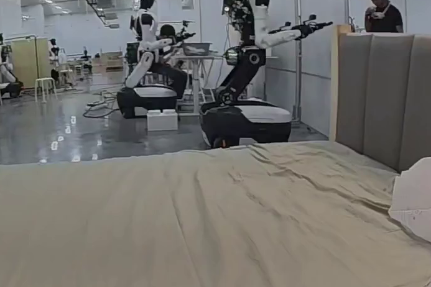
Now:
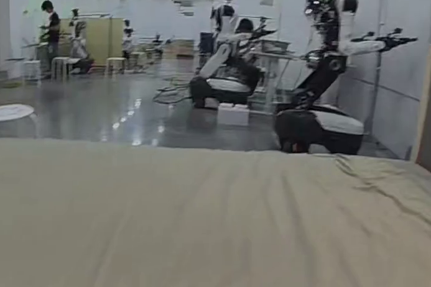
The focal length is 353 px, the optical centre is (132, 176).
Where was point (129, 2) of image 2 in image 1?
[54, 21]
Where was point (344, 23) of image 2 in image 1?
[258, 17]
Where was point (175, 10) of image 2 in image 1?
[100, 24]
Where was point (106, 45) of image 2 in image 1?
[34, 66]
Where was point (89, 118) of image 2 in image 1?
[25, 141]
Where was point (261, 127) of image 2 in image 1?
[191, 128]
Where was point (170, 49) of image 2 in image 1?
[99, 63]
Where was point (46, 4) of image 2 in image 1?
out of view
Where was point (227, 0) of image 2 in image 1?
[145, 9]
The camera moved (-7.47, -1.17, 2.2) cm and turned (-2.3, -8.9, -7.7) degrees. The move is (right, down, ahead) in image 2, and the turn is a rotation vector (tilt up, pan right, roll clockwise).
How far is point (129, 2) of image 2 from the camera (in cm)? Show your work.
Same point in image 1: (54, 21)
Lens distortion: too large to triangulate
Estimated depth ≈ 654.5 cm
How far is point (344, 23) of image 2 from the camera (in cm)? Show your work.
Same point in image 1: (258, 17)
Lens distortion: too large to triangulate
Estimated depth ≈ 201.1 cm
